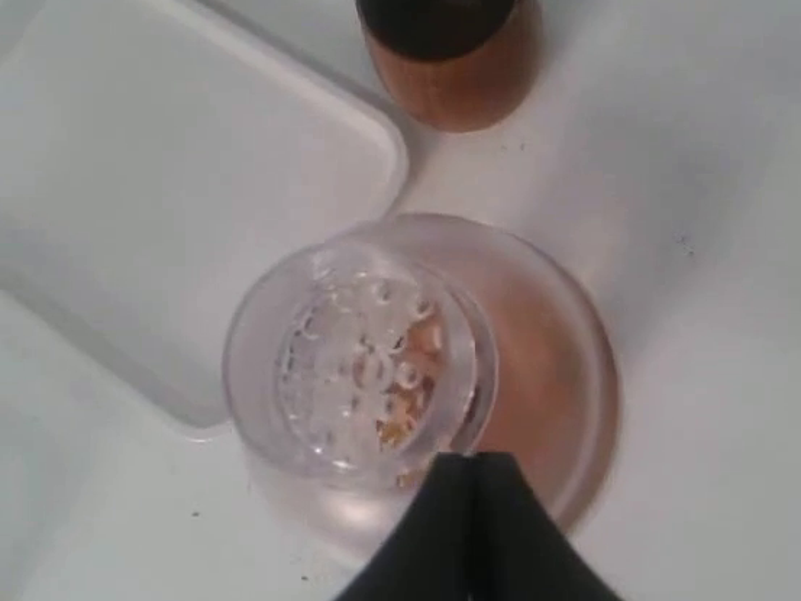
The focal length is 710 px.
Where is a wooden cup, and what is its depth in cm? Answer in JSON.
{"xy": [455, 52], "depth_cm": 25.2}
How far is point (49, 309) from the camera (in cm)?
35.2
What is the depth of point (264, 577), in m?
0.33
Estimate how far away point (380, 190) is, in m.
0.33
